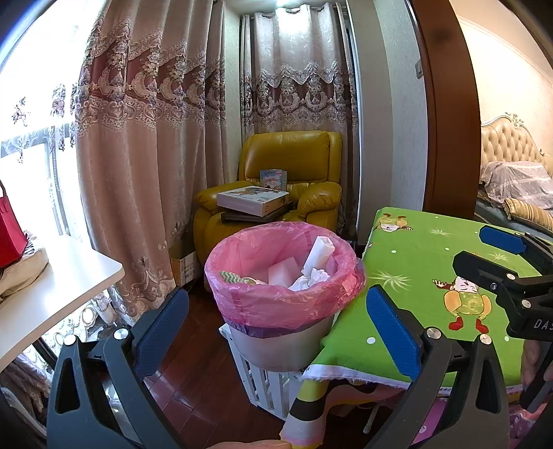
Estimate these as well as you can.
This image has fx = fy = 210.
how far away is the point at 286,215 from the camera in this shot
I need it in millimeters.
1279
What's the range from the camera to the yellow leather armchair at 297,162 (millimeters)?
1567
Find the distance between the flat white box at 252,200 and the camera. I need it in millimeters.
1099
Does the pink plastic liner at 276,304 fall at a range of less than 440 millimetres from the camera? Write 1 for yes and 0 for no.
1
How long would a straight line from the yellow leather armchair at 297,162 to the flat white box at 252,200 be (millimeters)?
646
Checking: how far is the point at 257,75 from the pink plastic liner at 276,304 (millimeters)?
2117
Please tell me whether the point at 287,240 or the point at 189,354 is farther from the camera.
point at 189,354
